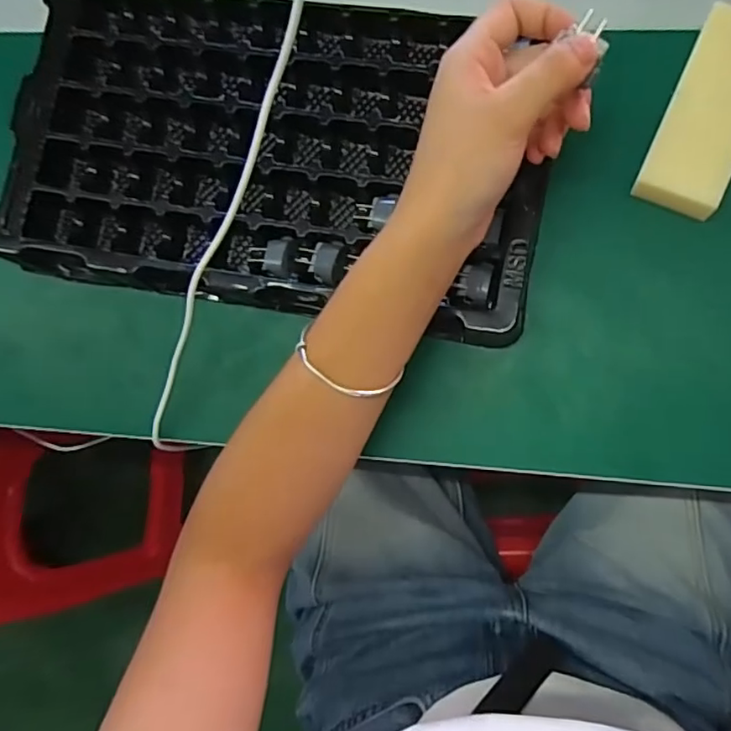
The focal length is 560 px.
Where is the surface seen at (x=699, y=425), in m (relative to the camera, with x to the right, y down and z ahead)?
(0.201, 0.036, 0.311)

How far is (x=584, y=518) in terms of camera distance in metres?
0.513

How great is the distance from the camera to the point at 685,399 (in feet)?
1.036

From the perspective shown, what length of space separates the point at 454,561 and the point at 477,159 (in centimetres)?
38.0

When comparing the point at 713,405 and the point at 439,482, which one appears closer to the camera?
the point at 713,405

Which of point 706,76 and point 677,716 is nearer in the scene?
point 706,76

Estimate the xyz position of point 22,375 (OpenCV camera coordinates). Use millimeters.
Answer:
(-243, 6, 456)

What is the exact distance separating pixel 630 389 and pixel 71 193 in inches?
15.34

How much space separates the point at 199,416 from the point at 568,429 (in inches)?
9.82

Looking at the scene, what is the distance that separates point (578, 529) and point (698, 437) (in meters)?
0.230

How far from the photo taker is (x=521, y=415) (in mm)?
351

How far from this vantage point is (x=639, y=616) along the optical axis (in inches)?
17.27

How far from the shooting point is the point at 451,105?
0.843ft

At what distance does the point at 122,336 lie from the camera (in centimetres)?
42.4

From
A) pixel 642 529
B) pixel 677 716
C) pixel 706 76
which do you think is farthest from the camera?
pixel 642 529

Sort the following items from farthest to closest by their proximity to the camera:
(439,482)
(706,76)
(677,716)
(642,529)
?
(439,482) → (642,529) → (677,716) → (706,76)

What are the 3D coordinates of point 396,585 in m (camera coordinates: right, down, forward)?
(0.031, 0.189, 0.492)

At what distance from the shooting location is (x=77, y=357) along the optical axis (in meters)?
0.438

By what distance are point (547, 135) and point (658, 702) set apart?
41.7cm

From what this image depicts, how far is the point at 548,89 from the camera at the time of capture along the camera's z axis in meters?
0.244

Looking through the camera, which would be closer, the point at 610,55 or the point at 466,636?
the point at 610,55

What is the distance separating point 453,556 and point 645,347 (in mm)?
282

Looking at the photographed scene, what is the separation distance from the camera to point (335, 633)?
50.0cm
